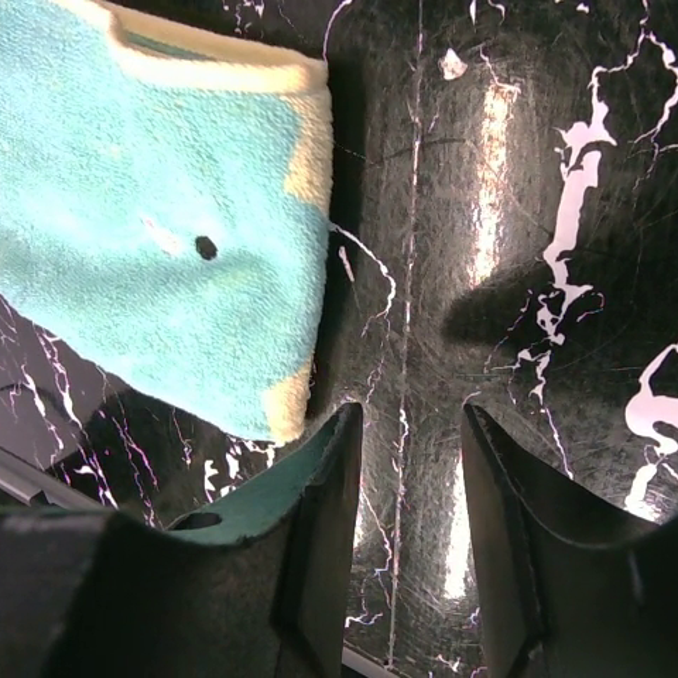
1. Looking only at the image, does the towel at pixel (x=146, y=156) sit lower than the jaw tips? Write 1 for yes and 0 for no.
0
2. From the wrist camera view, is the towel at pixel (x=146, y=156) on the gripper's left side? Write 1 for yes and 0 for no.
1
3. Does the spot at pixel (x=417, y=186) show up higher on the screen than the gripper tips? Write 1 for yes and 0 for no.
1
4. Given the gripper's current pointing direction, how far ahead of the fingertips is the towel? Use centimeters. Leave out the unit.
6.6
